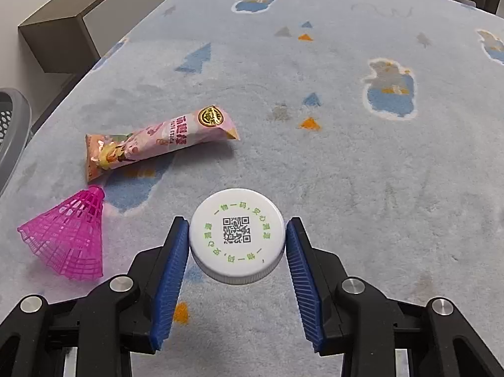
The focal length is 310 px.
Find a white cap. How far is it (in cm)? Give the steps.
Position in the image: (236, 234)
Endpoints: (237, 188), (237, 284)
Span in pixels = 284 - 188 = 96 px
Physical span ≈ 3.9 cm
Depth = focal length · physical span / span in pixels = 310 · 3.9 / 96 = 12.6 cm
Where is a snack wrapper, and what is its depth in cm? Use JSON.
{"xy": [205, 125], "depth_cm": 22.1}
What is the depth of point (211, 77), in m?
0.295
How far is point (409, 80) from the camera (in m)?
0.262
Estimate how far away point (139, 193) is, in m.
0.223
